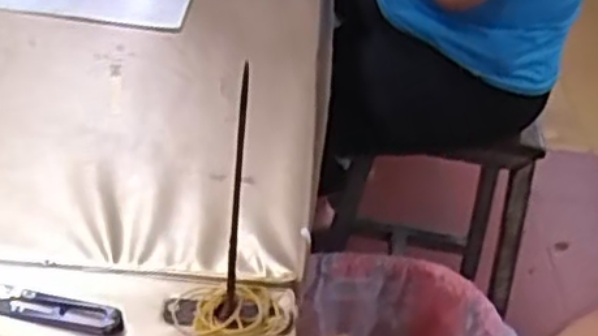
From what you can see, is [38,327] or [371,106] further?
[371,106]

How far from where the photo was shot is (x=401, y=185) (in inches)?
58.39

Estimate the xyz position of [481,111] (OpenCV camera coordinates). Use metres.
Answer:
(0.249, -0.077, 1.155)

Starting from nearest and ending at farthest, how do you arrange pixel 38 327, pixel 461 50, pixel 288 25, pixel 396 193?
1. pixel 38 327
2. pixel 288 25
3. pixel 461 50
4. pixel 396 193

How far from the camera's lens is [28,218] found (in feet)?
1.934

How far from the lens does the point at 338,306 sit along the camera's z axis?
112.1cm

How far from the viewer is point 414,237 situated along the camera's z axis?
1567 mm

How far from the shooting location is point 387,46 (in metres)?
1.144

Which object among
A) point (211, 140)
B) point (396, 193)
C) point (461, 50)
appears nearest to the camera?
point (211, 140)

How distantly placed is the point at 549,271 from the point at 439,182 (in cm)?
40.3

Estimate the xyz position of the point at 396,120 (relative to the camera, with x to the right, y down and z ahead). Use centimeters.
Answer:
(13.2, -6.4, 113.7)

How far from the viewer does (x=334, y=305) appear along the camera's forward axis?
3.675 ft

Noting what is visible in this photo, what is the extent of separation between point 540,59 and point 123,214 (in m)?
0.646

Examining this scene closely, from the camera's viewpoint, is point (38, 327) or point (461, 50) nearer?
point (38, 327)

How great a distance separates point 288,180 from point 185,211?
8.6cm

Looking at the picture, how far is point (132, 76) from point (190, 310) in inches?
11.73

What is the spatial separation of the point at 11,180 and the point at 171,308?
0.591ft

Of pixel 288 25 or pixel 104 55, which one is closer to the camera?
pixel 104 55

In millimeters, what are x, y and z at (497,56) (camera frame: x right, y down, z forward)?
(245, -138, 1045)

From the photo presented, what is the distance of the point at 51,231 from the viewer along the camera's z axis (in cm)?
57.7

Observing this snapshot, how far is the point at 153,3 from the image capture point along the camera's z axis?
0.852 meters

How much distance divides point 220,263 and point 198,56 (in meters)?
0.298

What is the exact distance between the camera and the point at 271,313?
1.755ft
